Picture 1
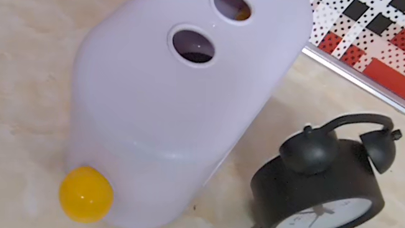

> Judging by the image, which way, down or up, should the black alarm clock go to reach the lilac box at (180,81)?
up
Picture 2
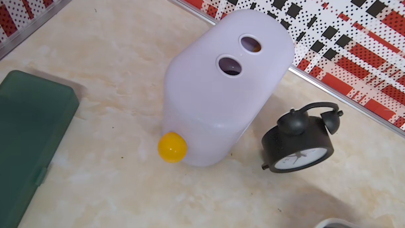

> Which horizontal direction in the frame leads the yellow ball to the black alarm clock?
right
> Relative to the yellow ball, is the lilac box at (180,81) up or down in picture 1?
up
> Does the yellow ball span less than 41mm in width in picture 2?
yes
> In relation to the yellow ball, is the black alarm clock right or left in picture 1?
right
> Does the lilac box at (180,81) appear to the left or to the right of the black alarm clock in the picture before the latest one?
left
